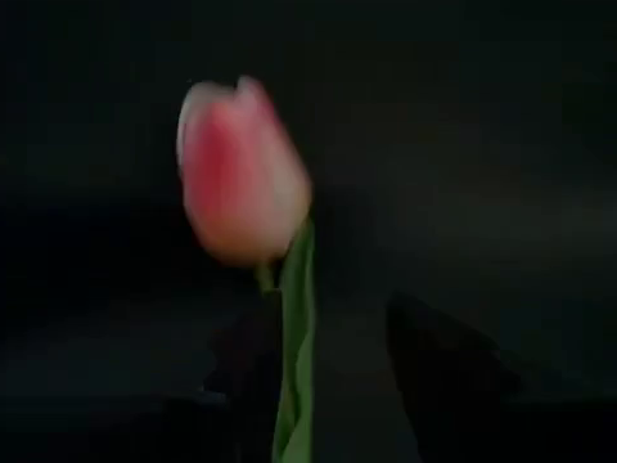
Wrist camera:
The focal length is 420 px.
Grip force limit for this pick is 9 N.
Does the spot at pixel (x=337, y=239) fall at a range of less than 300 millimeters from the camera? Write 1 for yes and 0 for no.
1
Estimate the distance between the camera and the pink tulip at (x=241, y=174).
roughly 118 millimeters
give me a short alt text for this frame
A slightly blurry tulip stands upright against a very dark background, with dark gripper fingers below.
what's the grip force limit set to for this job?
The grip force limit is 9 N.
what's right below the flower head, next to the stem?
a long green leaf
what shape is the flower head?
It's a closed, egg-like cup that narrows toward the top.
